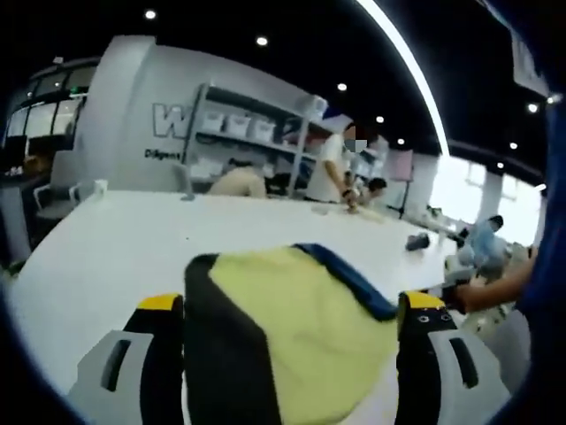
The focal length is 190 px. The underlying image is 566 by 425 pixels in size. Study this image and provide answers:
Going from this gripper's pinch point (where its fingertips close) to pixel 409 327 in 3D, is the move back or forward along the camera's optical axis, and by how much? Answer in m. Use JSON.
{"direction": "back", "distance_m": 0.061}

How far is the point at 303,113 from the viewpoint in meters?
2.760

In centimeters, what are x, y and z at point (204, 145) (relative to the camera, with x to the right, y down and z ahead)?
(-118.3, -97.3, 238.8)

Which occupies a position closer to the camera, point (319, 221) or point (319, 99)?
point (319, 221)

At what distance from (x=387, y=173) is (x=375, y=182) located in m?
3.985

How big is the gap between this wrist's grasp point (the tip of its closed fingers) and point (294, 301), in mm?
233

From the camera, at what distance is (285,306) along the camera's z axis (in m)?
0.306

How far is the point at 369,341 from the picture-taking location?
0.783ft

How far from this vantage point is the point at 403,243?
35.88 inches

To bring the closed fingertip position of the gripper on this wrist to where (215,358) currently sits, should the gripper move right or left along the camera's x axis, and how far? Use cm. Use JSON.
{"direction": "left", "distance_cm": 8.7}

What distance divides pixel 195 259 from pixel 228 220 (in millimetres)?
342

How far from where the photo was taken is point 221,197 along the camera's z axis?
42.05 inches

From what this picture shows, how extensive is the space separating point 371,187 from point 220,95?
227.0 centimetres

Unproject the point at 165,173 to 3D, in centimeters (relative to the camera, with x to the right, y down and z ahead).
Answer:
(-167.7, -54.6, 216.3)

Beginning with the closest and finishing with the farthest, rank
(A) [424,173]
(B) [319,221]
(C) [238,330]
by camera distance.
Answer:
(C) [238,330] → (B) [319,221] → (A) [424,173]

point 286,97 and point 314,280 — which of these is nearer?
point 314,280

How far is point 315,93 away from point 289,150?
1.808 m

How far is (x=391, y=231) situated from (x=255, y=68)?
309.9 centimetres

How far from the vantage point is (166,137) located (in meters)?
2.021

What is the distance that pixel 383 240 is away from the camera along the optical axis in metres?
0.887

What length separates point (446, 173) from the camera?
12.582ft

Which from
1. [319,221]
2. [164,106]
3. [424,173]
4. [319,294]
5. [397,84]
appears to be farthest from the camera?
[424,173]

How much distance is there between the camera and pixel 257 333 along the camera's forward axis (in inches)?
9.10

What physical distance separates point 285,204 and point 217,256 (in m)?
0.877

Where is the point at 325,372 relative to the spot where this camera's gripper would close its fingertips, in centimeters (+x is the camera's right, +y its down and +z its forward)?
(5.2, 15.9, 5.4)

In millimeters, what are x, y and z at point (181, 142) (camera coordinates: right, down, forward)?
(-1464, -990, 2175)
